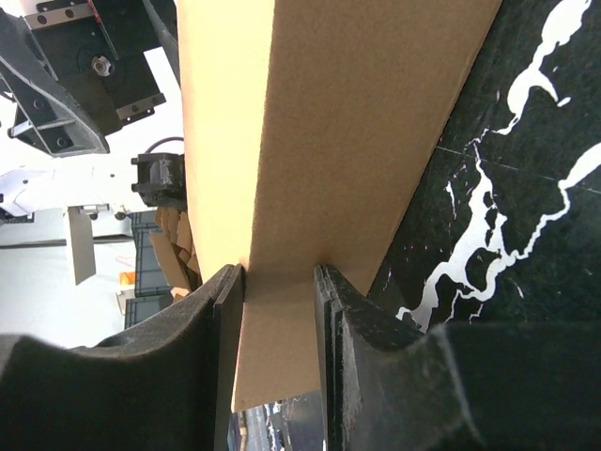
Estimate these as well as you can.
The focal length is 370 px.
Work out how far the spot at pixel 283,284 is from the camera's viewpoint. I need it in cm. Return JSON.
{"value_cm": 14.3}
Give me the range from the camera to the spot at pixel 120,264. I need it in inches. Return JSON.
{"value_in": 117.5}
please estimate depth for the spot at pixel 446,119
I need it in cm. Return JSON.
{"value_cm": 11.5}
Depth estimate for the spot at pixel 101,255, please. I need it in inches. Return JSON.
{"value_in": 117.7}
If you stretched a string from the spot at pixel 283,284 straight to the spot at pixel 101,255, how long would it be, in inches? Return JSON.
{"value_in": 129.1}
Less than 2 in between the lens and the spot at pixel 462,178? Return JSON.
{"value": false}
